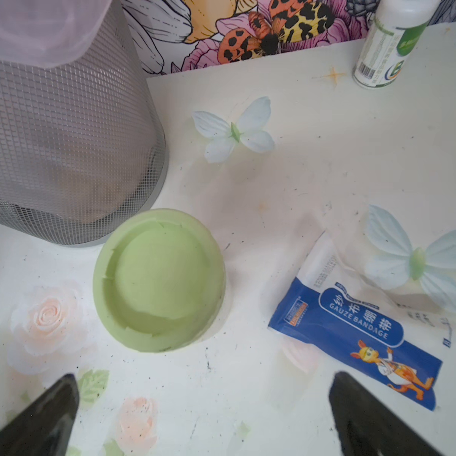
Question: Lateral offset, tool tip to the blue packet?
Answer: Right by 125 millimeters

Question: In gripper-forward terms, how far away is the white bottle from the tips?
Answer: Approx. 266 millimeters

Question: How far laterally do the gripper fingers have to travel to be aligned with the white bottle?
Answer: Right by 190 millimeters

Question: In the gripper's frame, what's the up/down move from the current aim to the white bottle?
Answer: Up by 139 millimeters

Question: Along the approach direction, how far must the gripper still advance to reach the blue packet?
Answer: Approx. 95 millimeters

